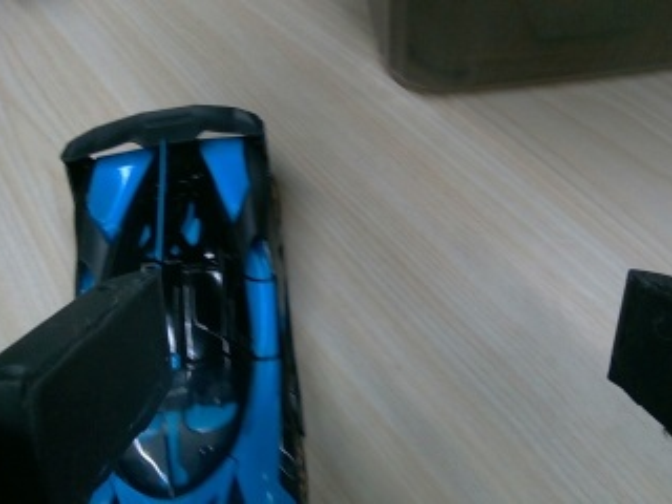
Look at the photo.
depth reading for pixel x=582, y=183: 18 cm
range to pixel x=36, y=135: 20 cm
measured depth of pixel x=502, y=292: 16 cm
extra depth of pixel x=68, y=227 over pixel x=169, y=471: 5 cm
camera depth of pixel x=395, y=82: 20 cm
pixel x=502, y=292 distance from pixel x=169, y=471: 12 cm
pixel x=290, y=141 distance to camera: 19 cm
